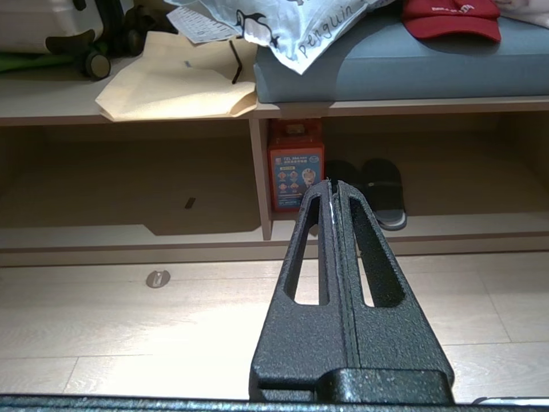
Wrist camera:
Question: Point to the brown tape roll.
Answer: brown tape roll not visible

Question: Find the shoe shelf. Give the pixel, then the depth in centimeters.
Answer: <476, 224>, 92.8 centimetres

